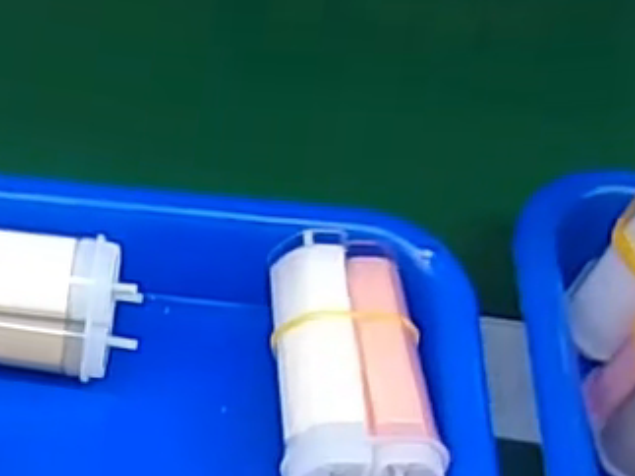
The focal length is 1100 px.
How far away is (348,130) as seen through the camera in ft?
2.22

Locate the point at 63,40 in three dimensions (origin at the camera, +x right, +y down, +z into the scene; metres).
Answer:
(-0.154, -0.121, 0.669)

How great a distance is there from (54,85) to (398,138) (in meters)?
0.21

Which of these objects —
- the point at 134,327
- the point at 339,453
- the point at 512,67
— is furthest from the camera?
the point at 512,67

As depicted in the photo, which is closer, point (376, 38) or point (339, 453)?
point (339, 453)

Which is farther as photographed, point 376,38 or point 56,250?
point 376,38

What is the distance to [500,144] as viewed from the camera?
2.187ft

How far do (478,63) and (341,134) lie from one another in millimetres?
87

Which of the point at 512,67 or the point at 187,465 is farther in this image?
the point at 512,67

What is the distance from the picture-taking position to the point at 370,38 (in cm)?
66.4

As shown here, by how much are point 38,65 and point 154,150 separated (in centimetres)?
8.8

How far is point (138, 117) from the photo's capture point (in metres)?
0.69

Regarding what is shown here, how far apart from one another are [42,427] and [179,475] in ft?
0.12

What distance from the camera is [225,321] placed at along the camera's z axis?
30.5 cm

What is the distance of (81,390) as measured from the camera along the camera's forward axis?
282 millimetres

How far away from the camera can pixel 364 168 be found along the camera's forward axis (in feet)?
2.24

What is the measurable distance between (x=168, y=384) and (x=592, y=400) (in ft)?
0.37

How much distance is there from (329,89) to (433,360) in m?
0.41

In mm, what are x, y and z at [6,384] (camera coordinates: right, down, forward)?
(-80, 38, 276)

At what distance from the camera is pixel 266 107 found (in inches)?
26.68

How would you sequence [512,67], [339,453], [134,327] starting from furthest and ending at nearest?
[512,67], [134,327], [339,453]

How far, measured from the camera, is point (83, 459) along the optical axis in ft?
0.89

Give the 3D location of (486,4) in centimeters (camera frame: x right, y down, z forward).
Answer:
(9.1, -12.8, 64.9)
